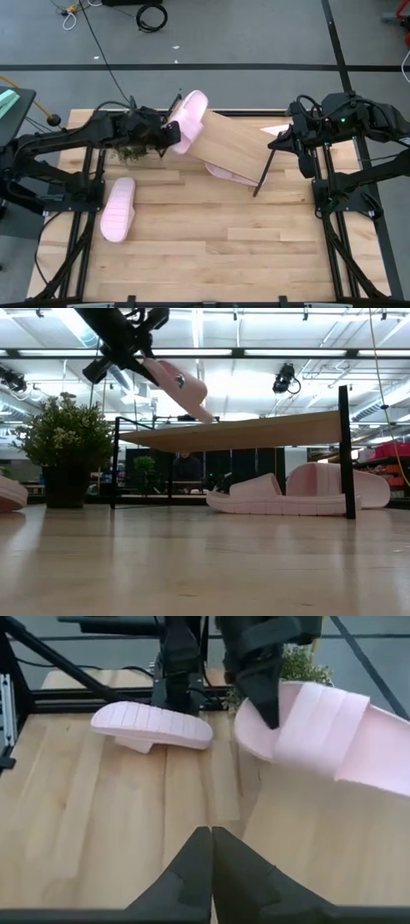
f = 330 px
Q1. Q: distance between the strap near (318, 728) and pixel (399, 687)?
A) 1207.6 centimeters
B) 249.6 centimeters
C) 549.0 centimeters
A1. B)

Q2. How much distance separates the camera from the strap near (318, 728)?
A) 21.6 centimeters
B) 7.8 centimeters
C) 36.0 centimeters
D) 12.9 centimeters
A2. C)

Q3. camera to pixel (314, 867) distance pls
A) 324.5 centimeters
B) 157.9 centimeters
C) 76.8 centimeters
D) 37.4 centimeters
A3. D)

Q4. How much farther into the scene does pixel (72, 852) lie than pixel (367, 755)?
A) 21.8 centimeters
B) 15.5 centimeters
A4. B)

Q5. More than 32 centimeters between the camera and pixel (229, 702)?
A) No
B) Yes
A5. B)

